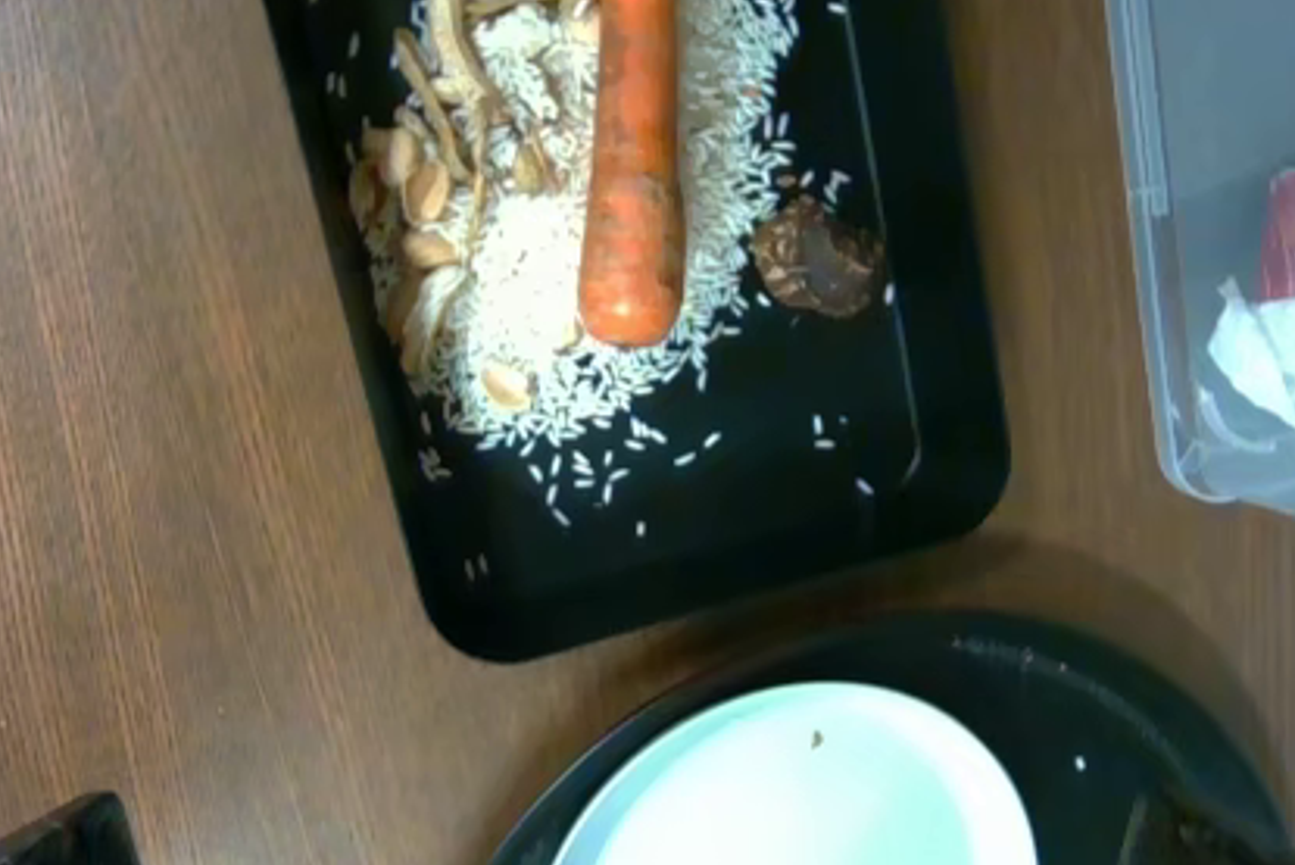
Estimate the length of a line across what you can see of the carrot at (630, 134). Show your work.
Real size ≈ 2.2 cm
Edge pixels: (594, 134), (675, 134)
Size in pixels = 675 - 594 = 81 px
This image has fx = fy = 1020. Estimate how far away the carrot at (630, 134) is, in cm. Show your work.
Distance = focal length × real size / size in pixels = 1020 × 2.2 / 81 = 27.7 cm
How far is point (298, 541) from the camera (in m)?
0.310
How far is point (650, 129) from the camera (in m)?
0.278
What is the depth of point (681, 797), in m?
0.350
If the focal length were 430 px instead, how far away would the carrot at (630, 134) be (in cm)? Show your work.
Distance = focal length × real size / size in pixels = 430 × 2.2 / 81 = 11.7 cm
